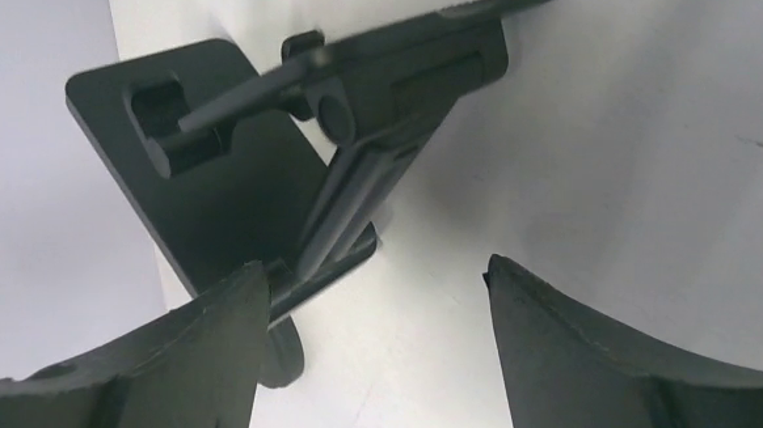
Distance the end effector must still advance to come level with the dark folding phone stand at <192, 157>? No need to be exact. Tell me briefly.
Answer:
2 cm forward.
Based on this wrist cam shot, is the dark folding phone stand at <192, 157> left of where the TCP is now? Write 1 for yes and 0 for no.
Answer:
1
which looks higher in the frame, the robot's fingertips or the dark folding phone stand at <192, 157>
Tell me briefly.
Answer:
In the frame, the dark folding phone stand at <192, 157> appears higher than the robot's fingertips.
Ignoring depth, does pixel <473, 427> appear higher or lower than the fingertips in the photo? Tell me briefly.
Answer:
Pixel <473, 427> is lower in the photo.
